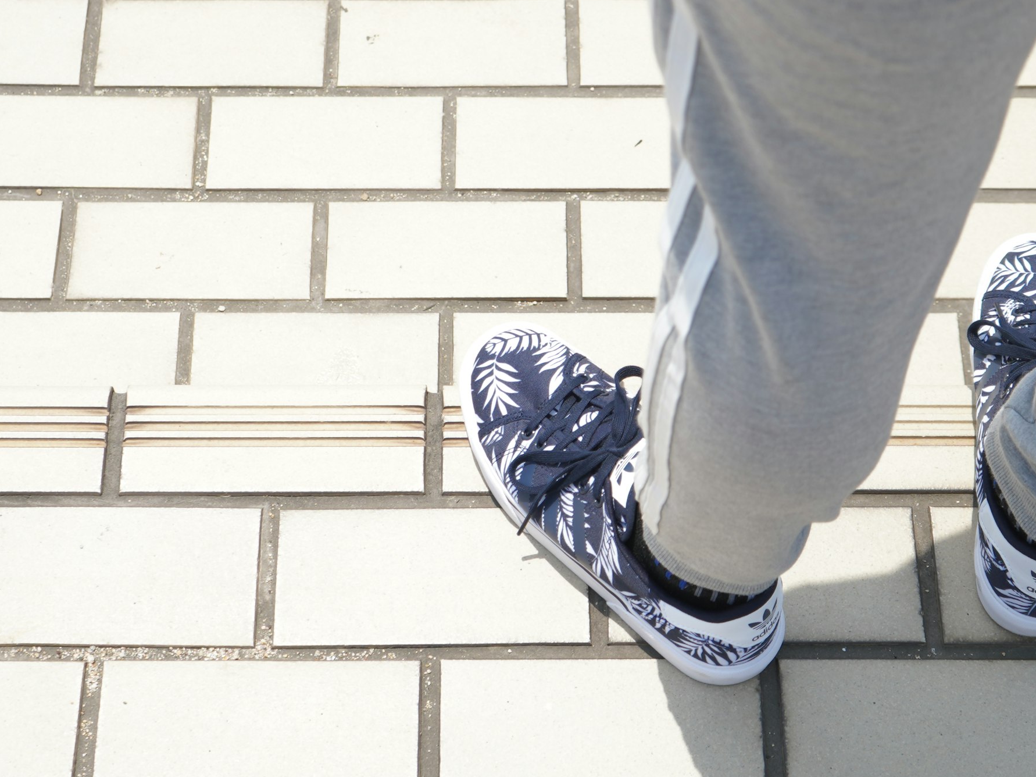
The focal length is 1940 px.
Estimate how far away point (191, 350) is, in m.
1.32
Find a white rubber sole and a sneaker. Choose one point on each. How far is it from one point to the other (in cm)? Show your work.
White rubber sole: at (584, 574), depth ≈ 121.0 cm
Sneaker: at (999, 537), depth ≈ 118.5 cm
Offset in the image plane ≈ 25.5 cm
Depth offset = 121.0 − 118.5 = 2.5 cm
Distance = √(offset in the image plane² + depth offset²) = √(25.5² + 2.5²) = 25.6 cm
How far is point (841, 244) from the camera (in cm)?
78.6
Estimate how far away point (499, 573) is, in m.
1.24
